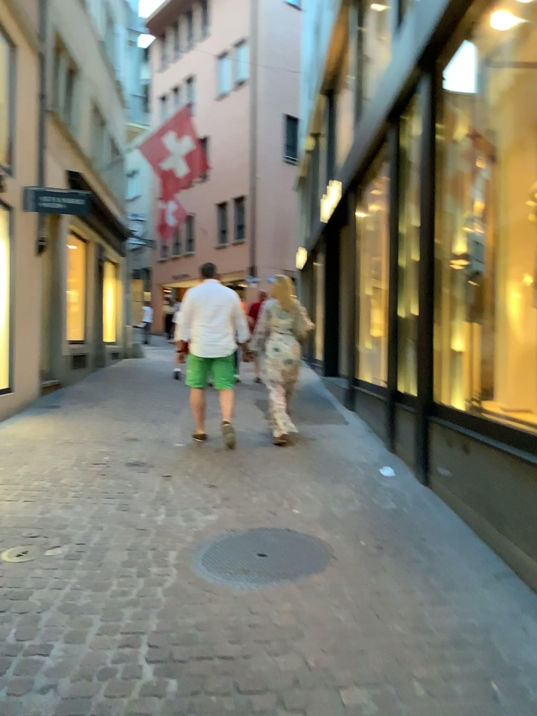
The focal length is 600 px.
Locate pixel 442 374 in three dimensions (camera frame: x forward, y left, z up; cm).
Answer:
(419, -123, -17)

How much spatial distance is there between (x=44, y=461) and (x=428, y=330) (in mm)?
3079

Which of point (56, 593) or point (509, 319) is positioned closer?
point (56, 593)

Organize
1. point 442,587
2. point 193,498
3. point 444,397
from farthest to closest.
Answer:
point 444,397
point 193,498
point 442,587

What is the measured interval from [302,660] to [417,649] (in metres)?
0.42

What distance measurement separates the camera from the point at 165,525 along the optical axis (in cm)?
344

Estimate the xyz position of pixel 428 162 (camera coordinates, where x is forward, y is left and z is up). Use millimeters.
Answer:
(4328, -1168, 1367)

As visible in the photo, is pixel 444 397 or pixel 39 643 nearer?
pixel 39 643

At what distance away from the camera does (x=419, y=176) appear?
4.35m

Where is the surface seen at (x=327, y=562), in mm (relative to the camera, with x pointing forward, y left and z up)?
(2914, -293, -1038)

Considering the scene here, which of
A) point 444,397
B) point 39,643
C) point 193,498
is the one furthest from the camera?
point 444,397

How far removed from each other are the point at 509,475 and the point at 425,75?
300 centimetres

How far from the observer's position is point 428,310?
425cm

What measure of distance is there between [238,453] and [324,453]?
72 cm

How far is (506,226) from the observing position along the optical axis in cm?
389

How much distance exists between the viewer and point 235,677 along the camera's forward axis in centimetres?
204

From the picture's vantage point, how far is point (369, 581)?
2.69 m

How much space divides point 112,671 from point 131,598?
517 mm

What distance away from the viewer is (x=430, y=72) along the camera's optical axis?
4.25m

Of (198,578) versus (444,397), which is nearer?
(198,578)

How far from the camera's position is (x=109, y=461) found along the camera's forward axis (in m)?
4.69

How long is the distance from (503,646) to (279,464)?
2557 millimetres

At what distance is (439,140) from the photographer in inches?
169
